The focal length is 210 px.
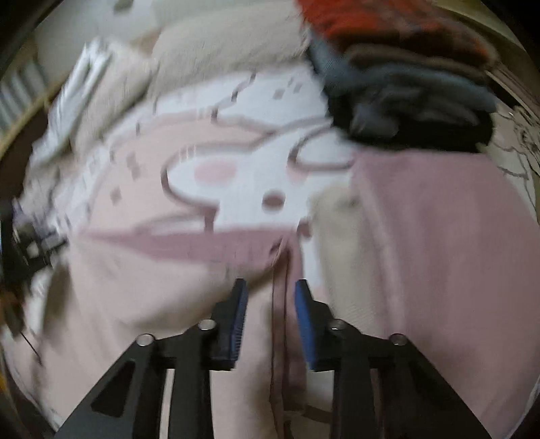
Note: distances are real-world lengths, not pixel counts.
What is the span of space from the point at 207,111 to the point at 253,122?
125mm

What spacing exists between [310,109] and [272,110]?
0.213 feet

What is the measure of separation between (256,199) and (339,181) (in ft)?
0.32

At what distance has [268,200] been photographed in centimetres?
22.9

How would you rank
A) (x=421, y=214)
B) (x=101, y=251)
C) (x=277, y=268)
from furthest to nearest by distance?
1. (x=101, y=251)
2. (x=277, y=268)
3. (x=421, y=214)

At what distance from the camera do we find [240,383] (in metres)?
0.14

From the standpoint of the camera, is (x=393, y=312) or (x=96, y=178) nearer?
(x=393, y=312)

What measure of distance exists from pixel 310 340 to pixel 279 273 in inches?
4.43

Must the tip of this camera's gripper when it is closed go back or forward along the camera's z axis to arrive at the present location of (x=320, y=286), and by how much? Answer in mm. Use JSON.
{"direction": "forward", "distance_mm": 45}

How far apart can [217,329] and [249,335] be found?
0.10 meters

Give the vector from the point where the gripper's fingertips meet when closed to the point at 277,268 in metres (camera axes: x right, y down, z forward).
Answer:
(0.004, -0.004, 0.058)

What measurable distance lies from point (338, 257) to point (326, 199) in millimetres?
52

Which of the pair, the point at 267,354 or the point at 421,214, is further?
the point at 267,354

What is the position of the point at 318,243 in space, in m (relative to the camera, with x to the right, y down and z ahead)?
(0.044, 0.010, 0.194)

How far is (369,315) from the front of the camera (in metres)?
0.12

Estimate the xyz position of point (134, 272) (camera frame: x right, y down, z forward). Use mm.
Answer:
(-165, 48, 208)

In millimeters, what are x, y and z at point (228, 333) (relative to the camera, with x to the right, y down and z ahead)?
(-18, 41, 76)

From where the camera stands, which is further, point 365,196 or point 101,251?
point 101,251

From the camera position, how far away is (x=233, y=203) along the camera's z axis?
235 mm

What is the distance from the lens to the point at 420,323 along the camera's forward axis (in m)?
0.09

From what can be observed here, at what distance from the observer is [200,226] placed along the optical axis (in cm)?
22.7

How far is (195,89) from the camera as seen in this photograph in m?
0.43

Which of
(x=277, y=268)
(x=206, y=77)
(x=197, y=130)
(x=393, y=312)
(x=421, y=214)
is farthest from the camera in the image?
(x=206, y=77)

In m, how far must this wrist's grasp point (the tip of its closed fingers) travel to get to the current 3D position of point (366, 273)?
0.07

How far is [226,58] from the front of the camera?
1.325 ft

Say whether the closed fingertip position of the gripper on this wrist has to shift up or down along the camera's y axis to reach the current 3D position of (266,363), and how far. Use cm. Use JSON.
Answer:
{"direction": "down", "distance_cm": 7.2}

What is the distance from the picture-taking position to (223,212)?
0.23m
